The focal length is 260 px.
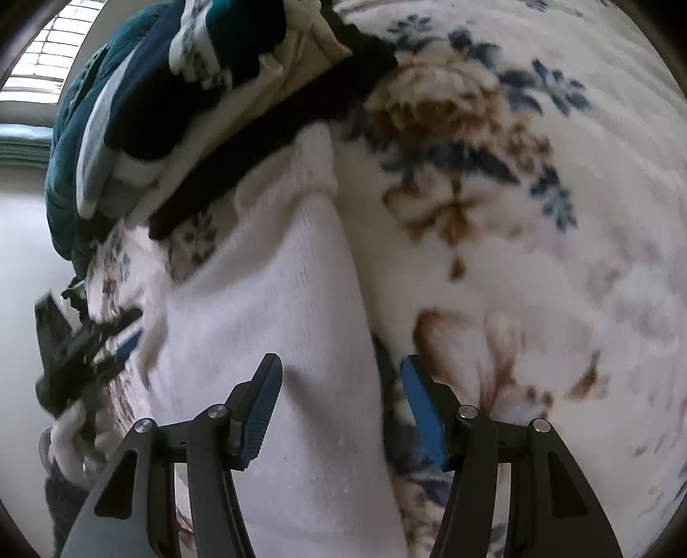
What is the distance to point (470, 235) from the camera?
0.460ft

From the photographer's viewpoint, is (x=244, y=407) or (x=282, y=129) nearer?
(x=244, y=407)

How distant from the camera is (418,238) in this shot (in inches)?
6.10

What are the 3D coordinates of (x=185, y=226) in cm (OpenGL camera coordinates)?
(-17.0, 7.4, -25.5)

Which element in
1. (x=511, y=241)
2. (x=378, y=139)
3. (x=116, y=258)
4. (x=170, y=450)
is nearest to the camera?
(x=170, y=450)

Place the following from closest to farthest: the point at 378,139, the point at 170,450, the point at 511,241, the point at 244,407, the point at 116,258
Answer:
the point at 170,450
the point at 244,407
the point at 511,241
the point at 378,139
the point at 116,258

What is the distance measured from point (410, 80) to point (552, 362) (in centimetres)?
22.6

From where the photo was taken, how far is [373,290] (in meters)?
0.17

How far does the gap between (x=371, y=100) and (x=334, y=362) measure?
0.19m

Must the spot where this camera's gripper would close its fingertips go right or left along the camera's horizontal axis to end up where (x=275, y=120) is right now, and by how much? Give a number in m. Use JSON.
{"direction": "left", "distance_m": 0.048}

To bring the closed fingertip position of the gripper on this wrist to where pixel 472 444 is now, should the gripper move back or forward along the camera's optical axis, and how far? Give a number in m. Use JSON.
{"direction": "back", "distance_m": 0.072}

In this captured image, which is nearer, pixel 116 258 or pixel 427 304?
pixel 427 304

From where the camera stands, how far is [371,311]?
16.5cm

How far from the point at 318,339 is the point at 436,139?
151 millimetres

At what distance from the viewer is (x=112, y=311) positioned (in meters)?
0.42

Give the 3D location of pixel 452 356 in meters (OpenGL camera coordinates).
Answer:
(0.070, -0.038, -0.143)

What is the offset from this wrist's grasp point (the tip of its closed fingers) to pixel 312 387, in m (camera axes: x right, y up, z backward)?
(-0.013, -0.015, -0.005)

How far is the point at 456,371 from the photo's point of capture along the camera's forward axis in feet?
0.46

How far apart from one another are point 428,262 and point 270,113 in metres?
0.16

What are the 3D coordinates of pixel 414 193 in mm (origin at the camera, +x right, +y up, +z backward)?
(51, 64, -156)

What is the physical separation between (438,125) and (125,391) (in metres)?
0.72

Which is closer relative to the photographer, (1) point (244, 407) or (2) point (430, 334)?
(1) point (244, 407)

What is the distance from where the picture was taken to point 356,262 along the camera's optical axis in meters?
0.17

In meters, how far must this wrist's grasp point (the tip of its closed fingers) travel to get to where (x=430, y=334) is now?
0.06

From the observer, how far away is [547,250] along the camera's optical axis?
0.12 metres

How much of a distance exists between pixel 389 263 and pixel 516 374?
0.11 metres

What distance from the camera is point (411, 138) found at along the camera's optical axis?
0.15 m
